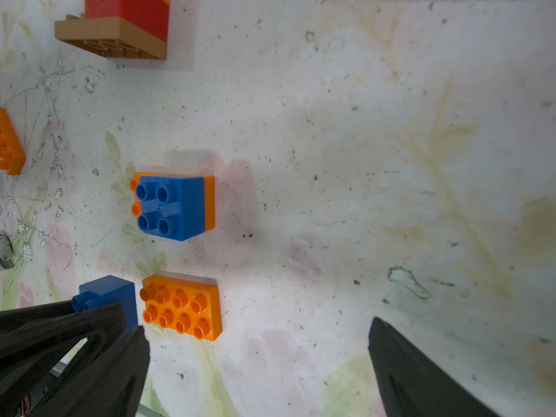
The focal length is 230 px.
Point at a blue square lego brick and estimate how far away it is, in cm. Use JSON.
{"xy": [171, 197], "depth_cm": 12.0}
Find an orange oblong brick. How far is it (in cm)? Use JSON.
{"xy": [192, 311], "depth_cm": 15.5}
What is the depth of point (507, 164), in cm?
8.6
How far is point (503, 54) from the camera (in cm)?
8.3
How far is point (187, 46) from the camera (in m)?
0.142
